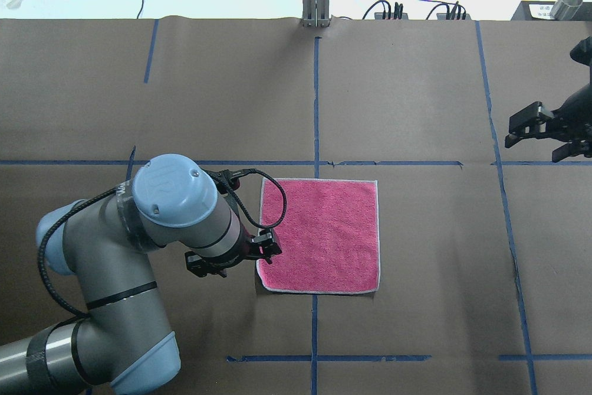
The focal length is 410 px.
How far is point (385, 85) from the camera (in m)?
0.97
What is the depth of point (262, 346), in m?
0.76
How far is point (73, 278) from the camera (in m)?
0.80
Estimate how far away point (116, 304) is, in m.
0.43
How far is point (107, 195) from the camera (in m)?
0.46
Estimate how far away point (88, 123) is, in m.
0.93
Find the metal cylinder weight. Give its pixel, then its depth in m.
(562, 10), 1.079 m
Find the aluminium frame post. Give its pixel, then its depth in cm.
(315, 12), 98.9 cm
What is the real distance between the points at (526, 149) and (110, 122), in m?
0.93
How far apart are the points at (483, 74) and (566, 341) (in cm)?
61.2
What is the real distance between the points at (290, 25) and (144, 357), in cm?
85.9
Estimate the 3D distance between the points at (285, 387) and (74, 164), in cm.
64.6
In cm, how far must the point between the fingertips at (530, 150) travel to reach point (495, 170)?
18.7
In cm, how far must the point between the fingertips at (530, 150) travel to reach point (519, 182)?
19.4
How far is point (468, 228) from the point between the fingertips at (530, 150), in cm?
20.7
